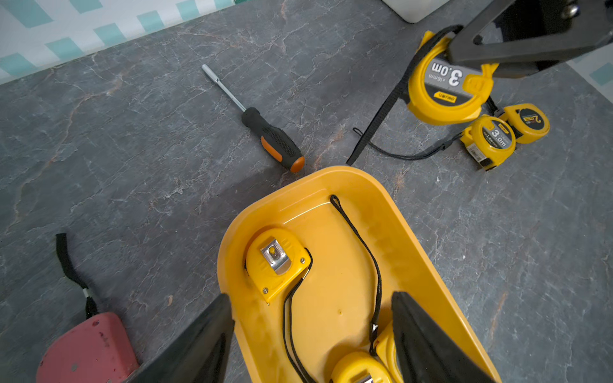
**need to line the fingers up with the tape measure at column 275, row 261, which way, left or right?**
Left

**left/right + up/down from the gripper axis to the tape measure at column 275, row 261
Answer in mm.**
Left: 34 millimetres / down: 68 millimetres

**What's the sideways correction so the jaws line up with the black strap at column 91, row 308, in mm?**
Left: 201 millimetres

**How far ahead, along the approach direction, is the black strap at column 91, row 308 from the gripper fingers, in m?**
0.065 metres

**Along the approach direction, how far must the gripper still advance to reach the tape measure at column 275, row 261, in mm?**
92 millimetres

